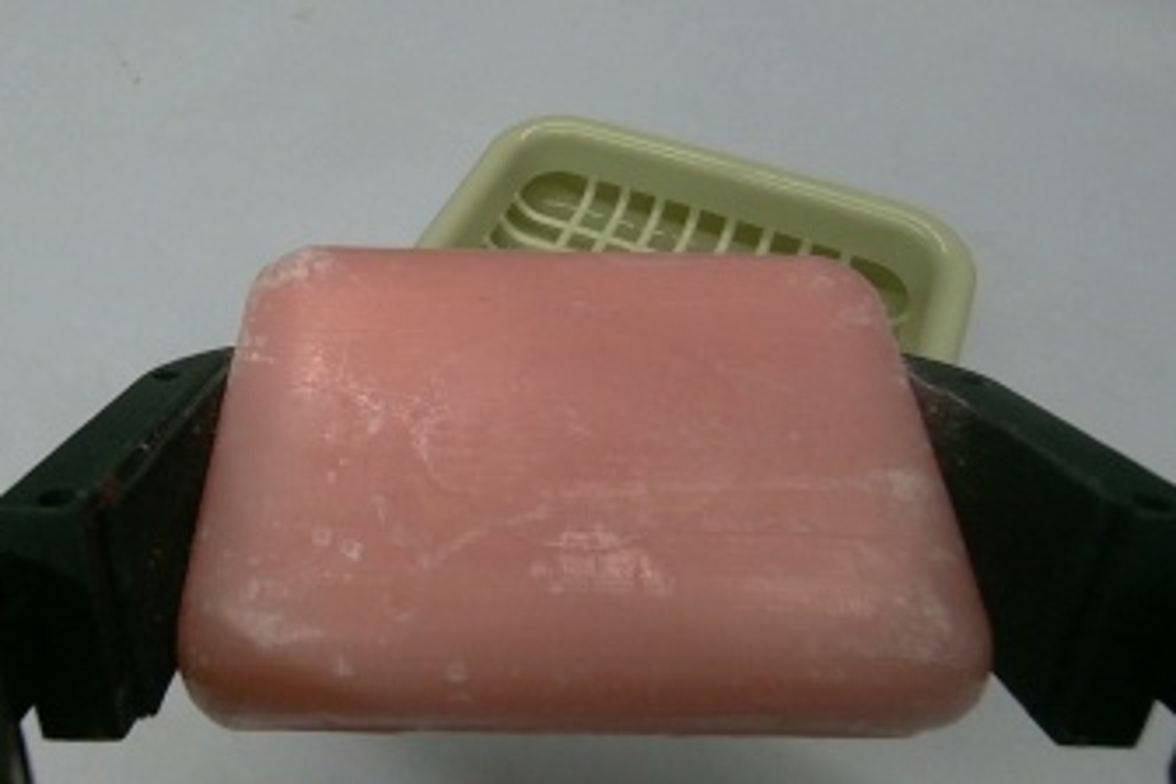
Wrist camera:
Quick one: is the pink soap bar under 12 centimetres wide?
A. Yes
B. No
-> A
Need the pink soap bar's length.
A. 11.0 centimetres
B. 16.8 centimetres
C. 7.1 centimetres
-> C
